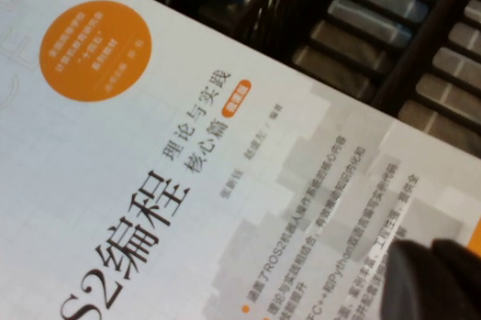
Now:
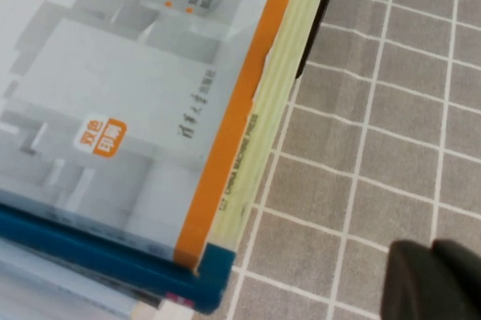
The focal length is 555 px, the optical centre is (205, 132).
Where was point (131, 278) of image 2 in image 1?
out of view
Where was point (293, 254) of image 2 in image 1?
out of view
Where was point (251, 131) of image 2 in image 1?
out of view
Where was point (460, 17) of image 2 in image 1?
out of view
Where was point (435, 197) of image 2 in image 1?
out of view
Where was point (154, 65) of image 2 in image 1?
out of view
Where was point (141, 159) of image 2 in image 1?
out of view
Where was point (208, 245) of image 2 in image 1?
out of view
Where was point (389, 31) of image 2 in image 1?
out of view
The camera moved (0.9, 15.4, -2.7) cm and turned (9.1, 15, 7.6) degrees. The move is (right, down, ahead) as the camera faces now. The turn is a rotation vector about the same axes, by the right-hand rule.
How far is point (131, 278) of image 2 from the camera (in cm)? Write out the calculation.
In image 1: out of view, so can't triangulate
Estimated depth ≈ 17.7 cm
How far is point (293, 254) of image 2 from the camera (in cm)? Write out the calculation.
In image 1: out of view, so can't triangulate
Estimated depth ≈ 30.7 cm
